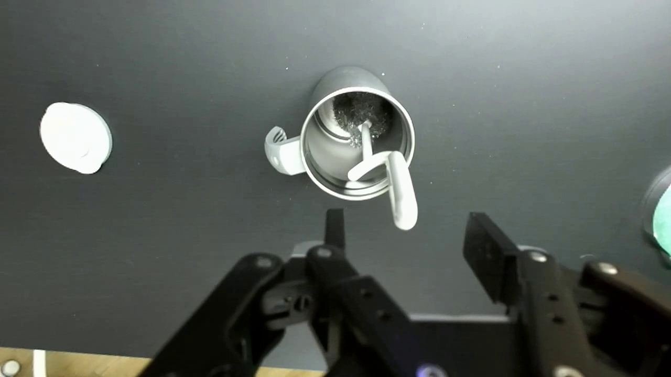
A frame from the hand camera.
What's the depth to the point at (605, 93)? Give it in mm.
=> Around 496 mm
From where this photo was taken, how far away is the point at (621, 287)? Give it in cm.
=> Around 10.8 cm
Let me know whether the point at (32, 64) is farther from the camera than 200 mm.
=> Yep
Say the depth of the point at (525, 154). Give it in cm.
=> Around 52.3 cm
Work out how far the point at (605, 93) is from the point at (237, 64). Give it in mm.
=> Around 473 mm
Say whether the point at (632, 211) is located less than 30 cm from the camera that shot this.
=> Nope
